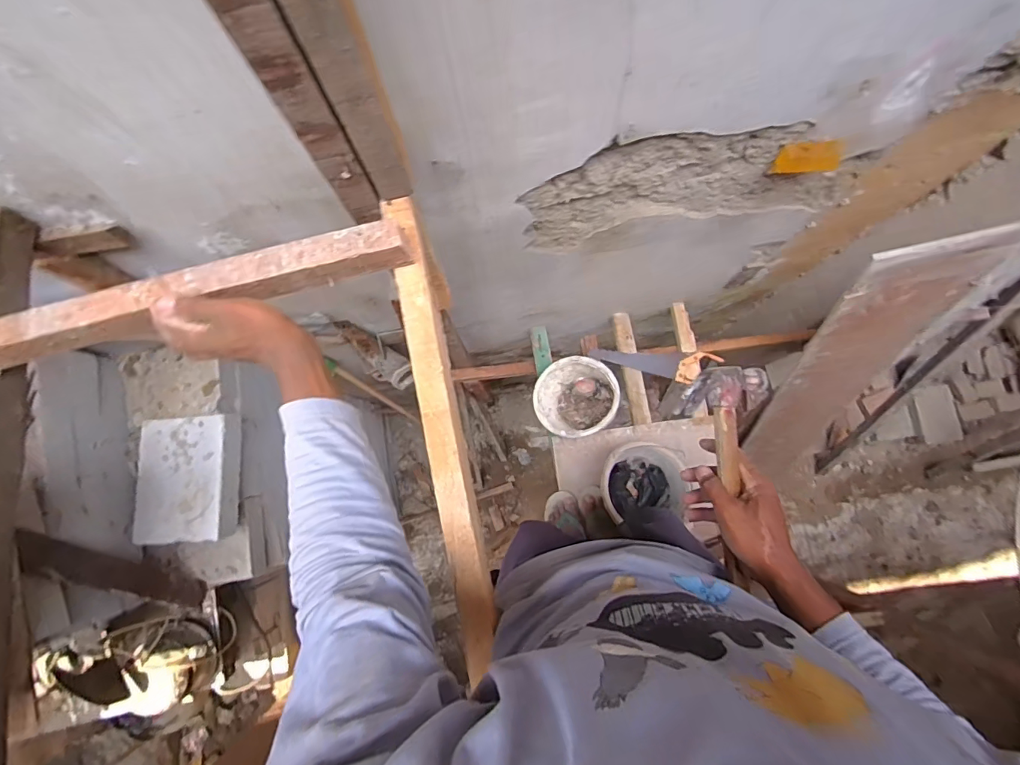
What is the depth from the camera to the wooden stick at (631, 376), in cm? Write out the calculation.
Opposite edges: (618, 312), (643, 425)
Real size parallel to the image plane ≈ 37.3 cm
Size in the image = √((643 − 618)² + (425 − 312)²) = 116 px
Focal length ≈ 470 px
Depth = focal length × real size ÷ size in the image = 470 × 37.3 ÷ 116 = 151.1 cm
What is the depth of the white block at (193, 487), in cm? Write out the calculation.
Opposite edges: (186, 417), (186, 542)
Real size parallel to the image plane ≈ 29.6 cm
Size in the image = 542 − 417 = 125 px
Depth = focal length × real size ÷ size in the image = 470 × 29.6 ÷ 125 = 111.3 cm
